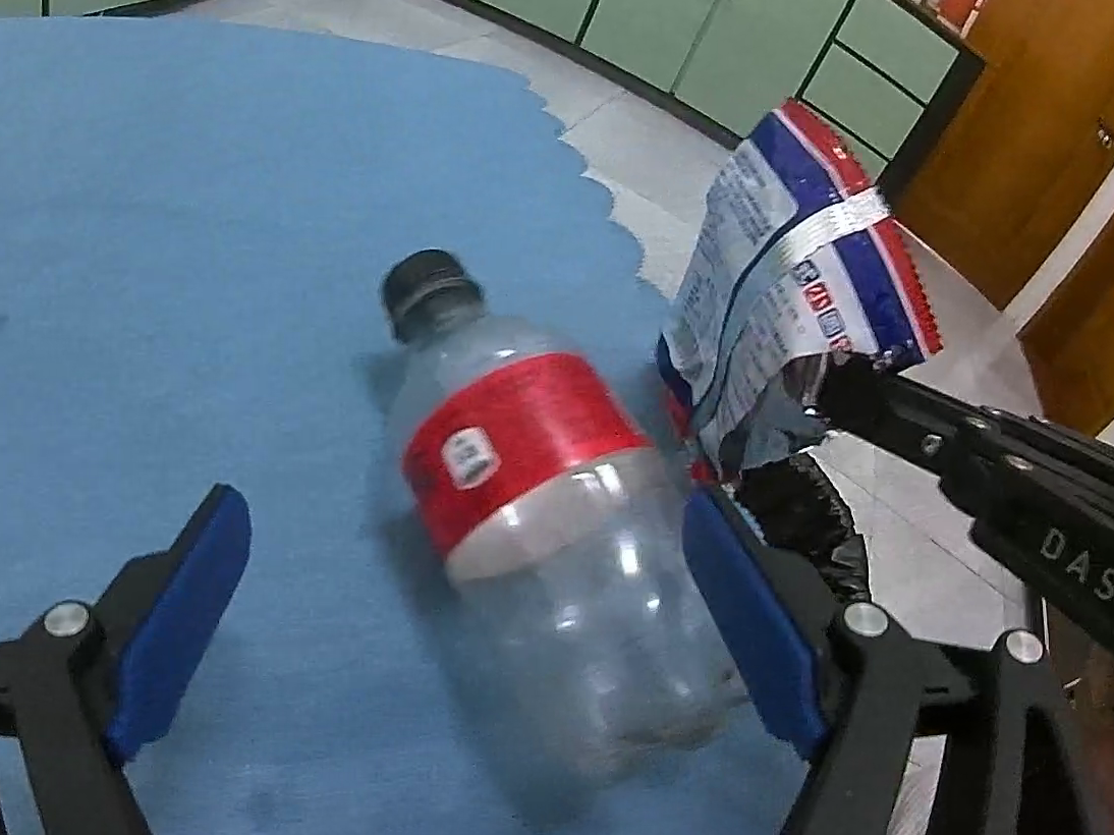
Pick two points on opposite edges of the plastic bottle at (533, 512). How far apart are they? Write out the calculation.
Physical size: about 5.3 cm
Edges: (445, 562), (653, 445)
Size in pixels = sqrt((653 - 445)^2 + (562 - 445)^2) = 239 px
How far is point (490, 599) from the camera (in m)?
0.125
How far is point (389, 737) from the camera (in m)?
0.131
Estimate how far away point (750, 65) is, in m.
1.717
